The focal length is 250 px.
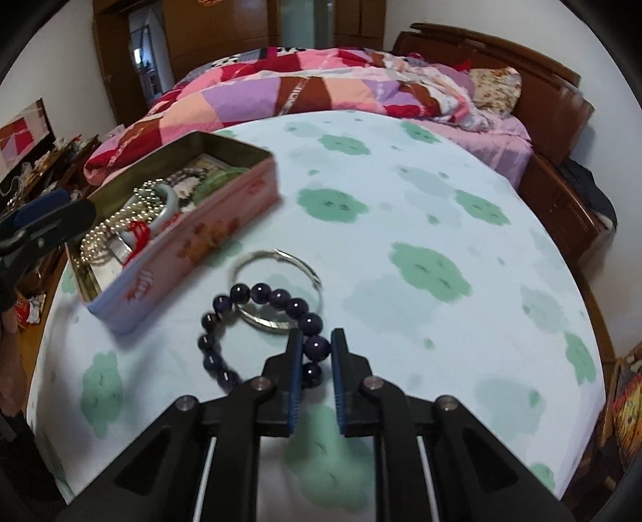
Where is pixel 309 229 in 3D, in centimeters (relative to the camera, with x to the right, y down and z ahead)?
(-0.3, -3.8, 20.4)

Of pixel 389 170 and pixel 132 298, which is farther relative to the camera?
pixel 389 170

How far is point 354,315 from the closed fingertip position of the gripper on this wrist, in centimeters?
4.1

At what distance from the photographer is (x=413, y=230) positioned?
20.0cm

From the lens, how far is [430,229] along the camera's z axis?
0.656 ft

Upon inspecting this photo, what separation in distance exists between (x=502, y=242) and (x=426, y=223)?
86 mm

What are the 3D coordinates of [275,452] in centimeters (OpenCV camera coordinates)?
(-2.1, 9.9, 10.9)

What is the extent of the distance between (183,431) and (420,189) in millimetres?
270

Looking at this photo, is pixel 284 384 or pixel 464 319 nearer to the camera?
pixel 284 384

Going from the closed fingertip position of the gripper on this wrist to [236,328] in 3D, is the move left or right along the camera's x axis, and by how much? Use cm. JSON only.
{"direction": "left", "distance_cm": 5.2}

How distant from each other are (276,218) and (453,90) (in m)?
1.124

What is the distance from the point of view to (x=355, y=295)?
168 millimetres

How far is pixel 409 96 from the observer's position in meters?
0.723

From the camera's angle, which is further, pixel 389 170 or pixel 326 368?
pixel 389 170

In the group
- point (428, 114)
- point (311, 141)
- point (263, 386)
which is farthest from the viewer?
point (428, 114)

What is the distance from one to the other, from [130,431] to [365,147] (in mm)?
371

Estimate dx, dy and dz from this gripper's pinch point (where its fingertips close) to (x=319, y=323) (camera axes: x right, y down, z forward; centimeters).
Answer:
(0.2, -1.0, 0.2)

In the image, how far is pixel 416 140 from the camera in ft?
0.952

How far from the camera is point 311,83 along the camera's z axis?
64.9cm

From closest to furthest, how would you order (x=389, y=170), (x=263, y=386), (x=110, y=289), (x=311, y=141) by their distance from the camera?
1. (x=263, y=386)
2. (x=110, y=289)
3. (x=389, y=170)
4. (x=311, y=141)

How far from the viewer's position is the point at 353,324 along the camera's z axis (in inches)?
6.13

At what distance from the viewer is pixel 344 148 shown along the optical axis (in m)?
0.276

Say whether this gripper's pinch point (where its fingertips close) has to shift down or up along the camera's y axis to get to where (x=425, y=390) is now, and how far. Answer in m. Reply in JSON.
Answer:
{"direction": "down", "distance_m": 0.034}

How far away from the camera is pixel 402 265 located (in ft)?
0.590

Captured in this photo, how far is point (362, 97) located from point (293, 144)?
2.064ft

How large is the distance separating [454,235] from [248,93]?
0.749 meters

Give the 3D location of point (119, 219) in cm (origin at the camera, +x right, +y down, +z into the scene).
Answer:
(-19.0, -5.4, 18.1)
